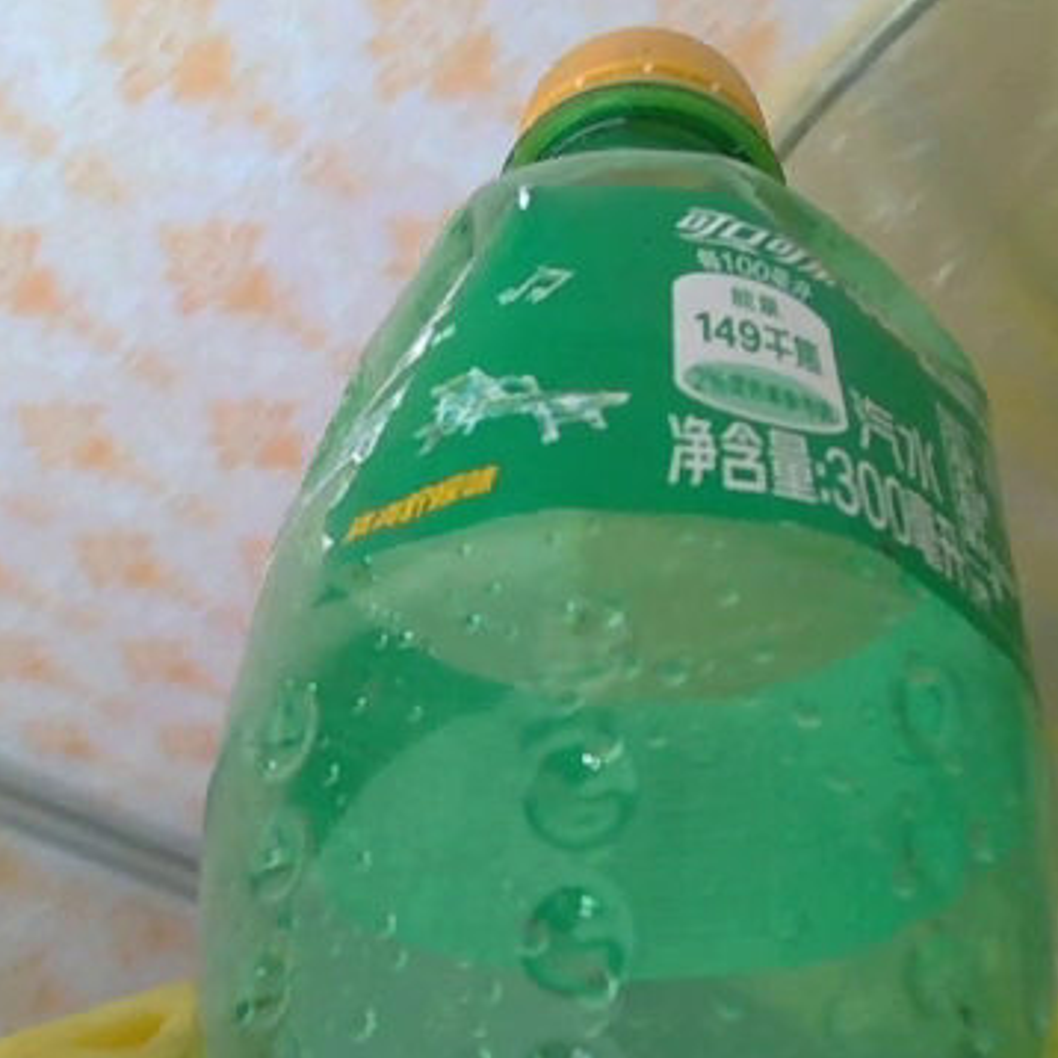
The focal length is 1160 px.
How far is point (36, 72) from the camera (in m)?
0.41
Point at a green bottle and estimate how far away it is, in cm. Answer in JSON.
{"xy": [630, 899], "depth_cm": 5.7}
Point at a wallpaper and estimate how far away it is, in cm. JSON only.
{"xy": [54, 196], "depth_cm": 45.2}
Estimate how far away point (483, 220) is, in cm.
9.2
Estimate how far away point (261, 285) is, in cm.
47.8
